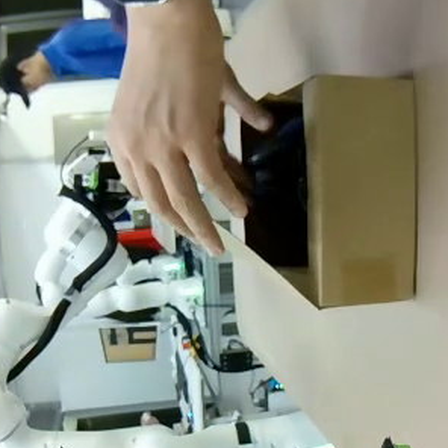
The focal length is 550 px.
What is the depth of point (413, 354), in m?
0.458
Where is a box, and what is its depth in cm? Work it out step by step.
Position in the image: (332, 226)
Opposite edges: (321, 76), (321, 306)
Size in the image = 306 - 76 = 230 px
Actual size ≈ 18.3 cm
Distance from the camera = focal length * actual size / size in the image = 550 * 18.3 / 230 = 43.8 cm
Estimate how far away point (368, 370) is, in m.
0.554
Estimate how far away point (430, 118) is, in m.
0.388
